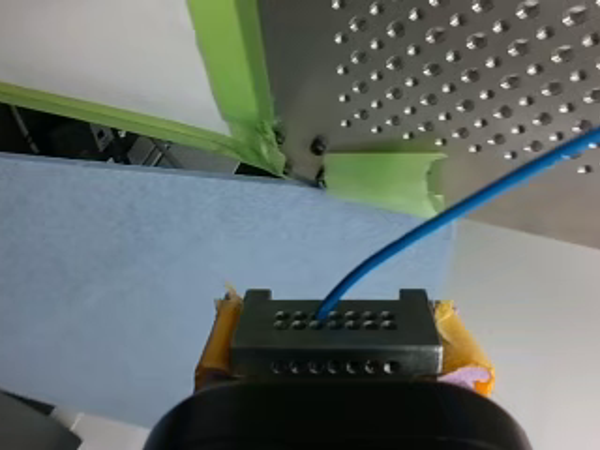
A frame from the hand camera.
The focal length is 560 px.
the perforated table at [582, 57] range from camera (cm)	26
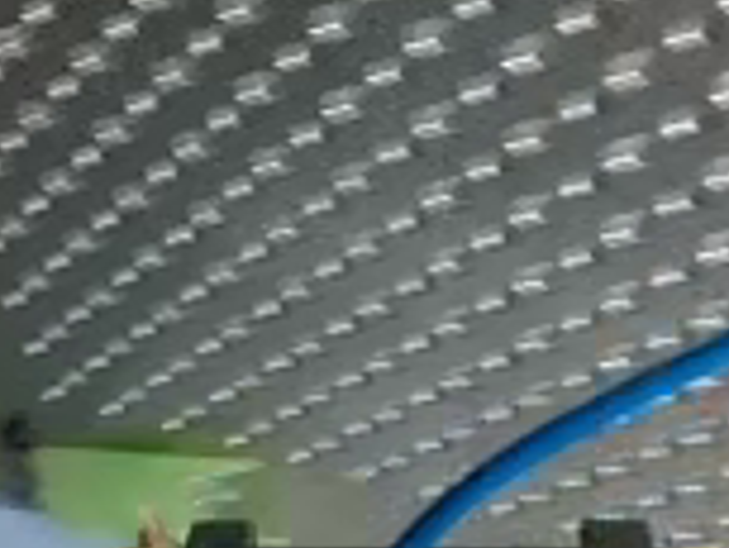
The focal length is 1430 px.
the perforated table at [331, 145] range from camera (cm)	31
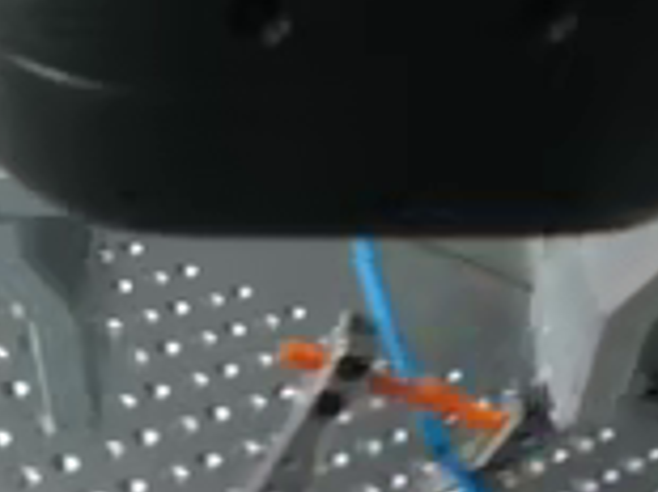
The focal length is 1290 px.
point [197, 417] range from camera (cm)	38
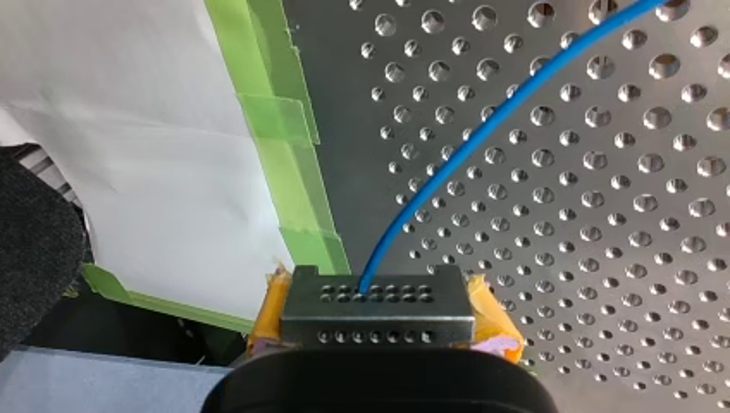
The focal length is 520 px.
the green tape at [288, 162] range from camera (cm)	29
